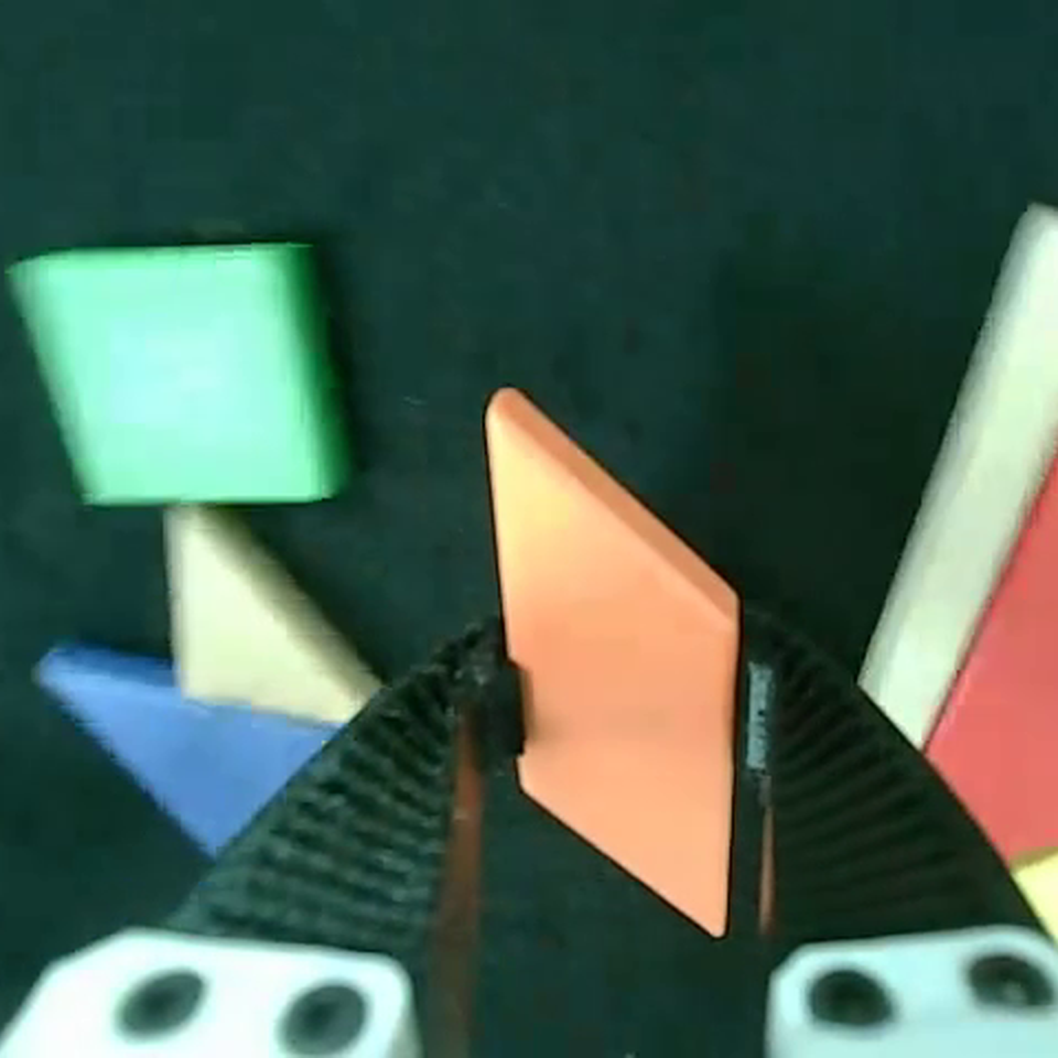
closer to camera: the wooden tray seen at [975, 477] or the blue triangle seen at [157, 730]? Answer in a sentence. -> In the depth comparison of the wooden tray seen at [975, 477] and the blue triangle seen at [157, 730], the closer one is the wooden tray.
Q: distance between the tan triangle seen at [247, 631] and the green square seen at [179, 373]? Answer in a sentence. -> Between the tan triangle seen at [247, 631] and the green square seen at [179, 373], the distance is 4.4 cm.
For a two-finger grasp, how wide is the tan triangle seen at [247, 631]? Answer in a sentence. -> The width of the tan triangle seen at [247, 631] is 3.7 cm.
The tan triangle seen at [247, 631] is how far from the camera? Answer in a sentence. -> Seen from the camera, the tan triangle seen at [247, 631] lies at a depth of 16.6 cm.
